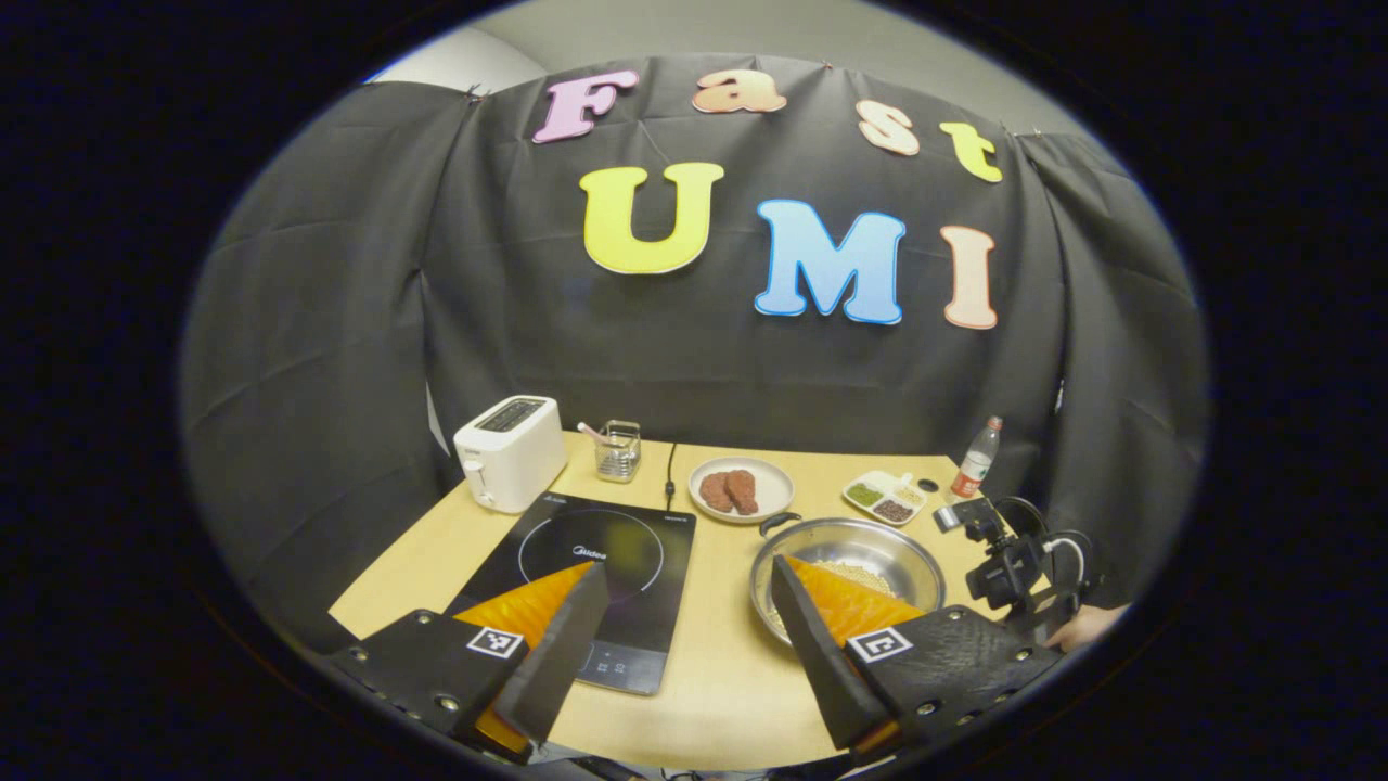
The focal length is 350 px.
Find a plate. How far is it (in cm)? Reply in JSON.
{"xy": [773, 481], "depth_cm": 71.6}
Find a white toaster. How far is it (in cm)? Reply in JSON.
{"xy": [513, 453], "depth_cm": 54.1}
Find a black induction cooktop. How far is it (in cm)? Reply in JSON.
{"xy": [576, 529], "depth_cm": 49.8}
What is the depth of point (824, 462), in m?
0.802
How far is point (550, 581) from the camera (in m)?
0.119
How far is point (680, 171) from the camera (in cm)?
65.8
